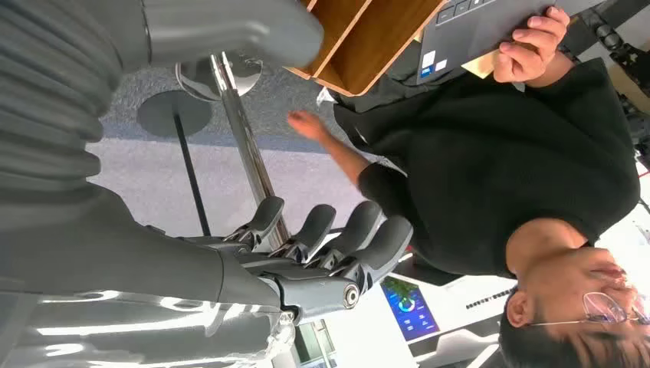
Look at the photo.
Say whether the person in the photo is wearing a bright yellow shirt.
No, the shirt is black.

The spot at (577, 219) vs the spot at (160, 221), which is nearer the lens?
The spot at (577, 219).

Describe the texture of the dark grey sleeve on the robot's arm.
The sleeve has a series of ridged, bellows-like folds.

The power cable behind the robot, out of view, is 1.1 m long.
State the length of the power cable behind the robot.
1.1 m

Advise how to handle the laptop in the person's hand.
Grip it firmly but gently, and don't drop it.

